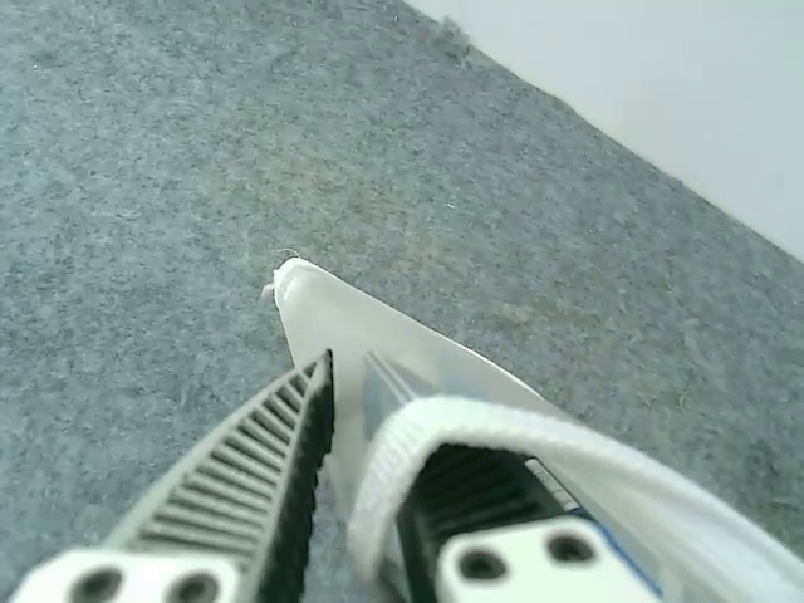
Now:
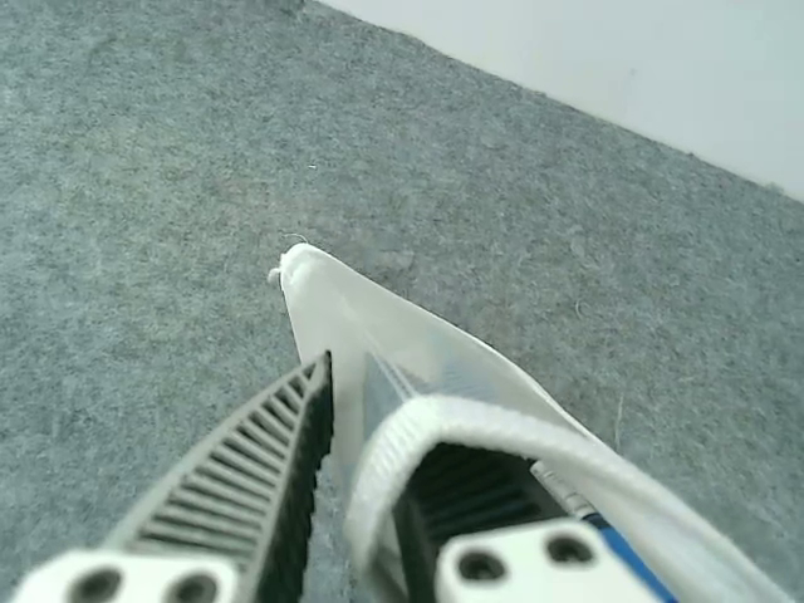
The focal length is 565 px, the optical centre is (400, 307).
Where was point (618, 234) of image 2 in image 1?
[733, 336]
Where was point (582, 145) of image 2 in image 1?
[711, 240]
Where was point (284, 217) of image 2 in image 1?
[417, 248]
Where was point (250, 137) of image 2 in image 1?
[399, 166]
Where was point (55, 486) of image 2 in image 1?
[172, 452]
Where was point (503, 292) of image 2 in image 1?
[610, 367]
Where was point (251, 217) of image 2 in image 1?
[387, 242]
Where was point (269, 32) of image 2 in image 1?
[432, 71]
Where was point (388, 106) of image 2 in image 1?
[531, 163]
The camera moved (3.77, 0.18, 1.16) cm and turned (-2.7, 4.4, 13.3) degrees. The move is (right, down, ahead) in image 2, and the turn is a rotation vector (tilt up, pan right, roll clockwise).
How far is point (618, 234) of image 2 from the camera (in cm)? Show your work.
Same point in image 1: (733, 336)
Lens distortion: small
With the camera's turn undone = (733, 336) rotated by (2.7, -4.4, -13.3) degrees = (673, 239)
Parallax in x = 673 − 618 = 55 px
Pixels from centre = 673 − 400 = 273 px
Depth = (focal length × move right − pixels from centre × move ahead) ÷ parallax = (565 × 3.77 − 273 × 1.16) ÷ 55 = (2130.05 − 316.68) ÷ 55 = 1813.37 ÷ 55 = 33.0 cm
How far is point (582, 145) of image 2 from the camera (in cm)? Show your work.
Same point in image 1: (711, 240)
Lens distortion: small
With the camera's turn undone = (711, 240) rotated by (2.7, -4.4, -13.3) degrees = (634, 153)
Parallax in x = 634 − 582 = 52 px
Pixels from centre = 634 − 400 = 234 px
Depth = (focal length × move right − pixels from centre × move ahead) ÷ parallax = (565 × 3.77 − 234 × 1.16) ÷ 52 = (2130.05 − 271.44) ÷ 52 = 1858.61 ÷ 52 = 35.7 cm
